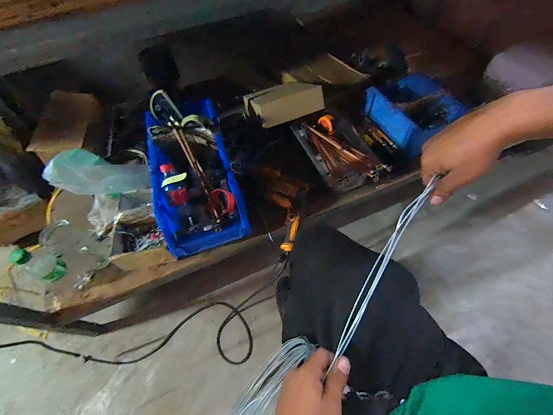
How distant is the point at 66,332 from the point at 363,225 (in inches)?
41.47

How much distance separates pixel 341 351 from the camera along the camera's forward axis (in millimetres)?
338

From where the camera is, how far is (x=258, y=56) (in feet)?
3.467

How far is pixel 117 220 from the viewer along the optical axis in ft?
2.285

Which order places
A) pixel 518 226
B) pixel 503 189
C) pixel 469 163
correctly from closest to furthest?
pixel 469 163, pixel 518 226, pixel 503 189

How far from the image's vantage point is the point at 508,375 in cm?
72.2

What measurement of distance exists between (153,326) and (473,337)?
1006mm

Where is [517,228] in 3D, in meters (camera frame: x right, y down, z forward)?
(0.897, 0.077, 0.963)

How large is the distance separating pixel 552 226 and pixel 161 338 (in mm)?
1469

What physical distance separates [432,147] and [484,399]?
308 millimetres

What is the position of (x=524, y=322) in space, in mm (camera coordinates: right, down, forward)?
(770, 357, 804)

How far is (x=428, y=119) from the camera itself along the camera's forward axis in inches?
35.33

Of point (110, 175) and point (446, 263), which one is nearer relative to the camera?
point (110, 175)

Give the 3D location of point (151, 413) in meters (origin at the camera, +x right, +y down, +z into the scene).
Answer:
(-0.346, 0.570, 0.717)

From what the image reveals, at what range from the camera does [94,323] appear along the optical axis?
2.709ft

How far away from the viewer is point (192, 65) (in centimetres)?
103.6

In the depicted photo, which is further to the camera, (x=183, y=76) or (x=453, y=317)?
(x=183, y=76)

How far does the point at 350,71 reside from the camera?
104.5 centimetres

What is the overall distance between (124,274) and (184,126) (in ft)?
1.426

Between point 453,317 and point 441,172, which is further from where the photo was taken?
point 453,317

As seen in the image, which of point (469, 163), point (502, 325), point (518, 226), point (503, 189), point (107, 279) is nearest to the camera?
point (469, 163)

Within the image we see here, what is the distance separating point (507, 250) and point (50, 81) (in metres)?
1.751

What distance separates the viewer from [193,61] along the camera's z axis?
3.379 ft
